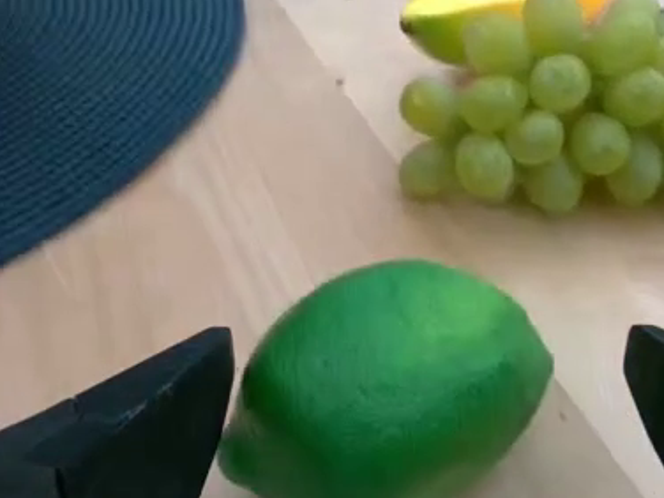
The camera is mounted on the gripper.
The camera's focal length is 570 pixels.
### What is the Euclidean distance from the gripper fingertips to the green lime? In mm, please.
16 mm.

